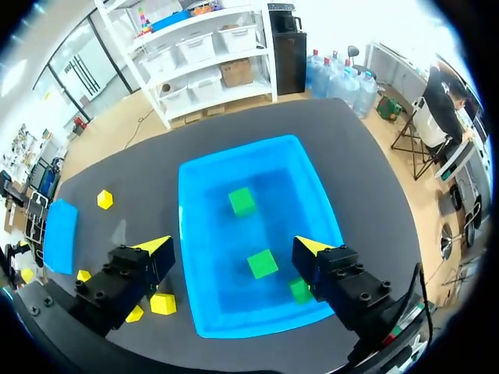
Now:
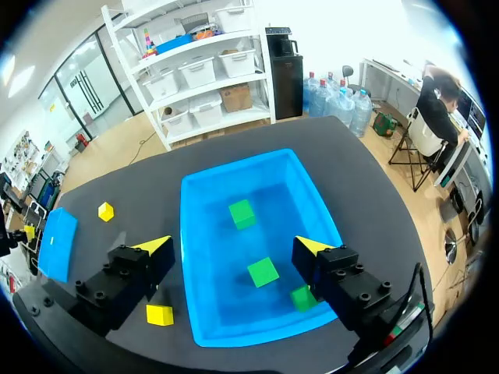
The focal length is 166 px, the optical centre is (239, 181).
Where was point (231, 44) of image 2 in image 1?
[231, 19]
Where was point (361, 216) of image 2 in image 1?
[363, 209]
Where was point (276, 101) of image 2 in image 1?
[278, 77]
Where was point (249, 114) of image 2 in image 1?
[249, 90]
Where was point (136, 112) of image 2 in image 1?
[133, 90]
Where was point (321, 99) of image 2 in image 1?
[325, 77]
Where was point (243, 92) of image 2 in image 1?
[244, 67]
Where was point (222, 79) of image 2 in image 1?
[222, 54]
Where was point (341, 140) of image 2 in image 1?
[347, 125]
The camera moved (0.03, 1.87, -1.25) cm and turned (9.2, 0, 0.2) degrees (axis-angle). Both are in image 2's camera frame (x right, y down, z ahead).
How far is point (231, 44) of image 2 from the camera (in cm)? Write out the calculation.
In image 1: (231, 19)
Lens distortion: too large to triangulate
Depth ≈ 125.0 cm
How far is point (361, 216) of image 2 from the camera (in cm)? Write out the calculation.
In image 1: (363, 209)
Lens distortion: too large to triangulate
Depth ≈ 21.2 cm
